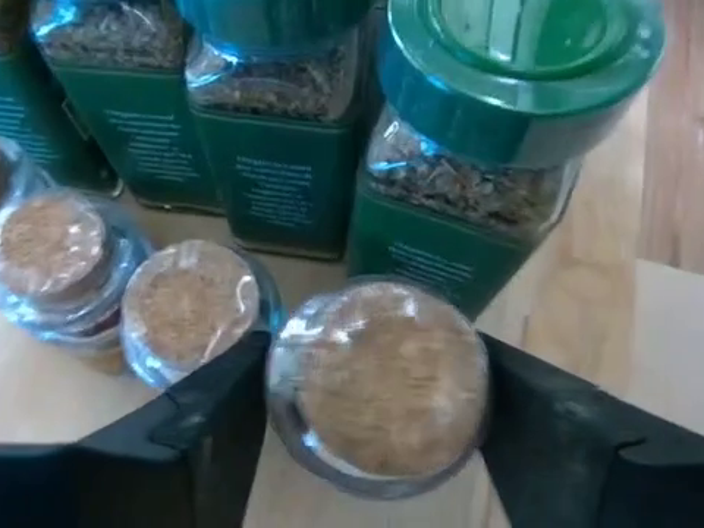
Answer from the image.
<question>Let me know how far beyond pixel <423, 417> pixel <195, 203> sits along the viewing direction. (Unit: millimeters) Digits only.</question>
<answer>77</answer>
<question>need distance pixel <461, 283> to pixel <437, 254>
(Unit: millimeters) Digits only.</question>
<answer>14</answer>
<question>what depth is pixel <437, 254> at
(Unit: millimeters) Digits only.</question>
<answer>112</answer>
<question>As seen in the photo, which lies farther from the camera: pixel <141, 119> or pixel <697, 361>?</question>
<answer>pixel <697, 361></answer>
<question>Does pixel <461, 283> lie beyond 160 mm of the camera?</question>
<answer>No.</answer>
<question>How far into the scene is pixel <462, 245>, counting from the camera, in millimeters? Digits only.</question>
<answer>106</answer>
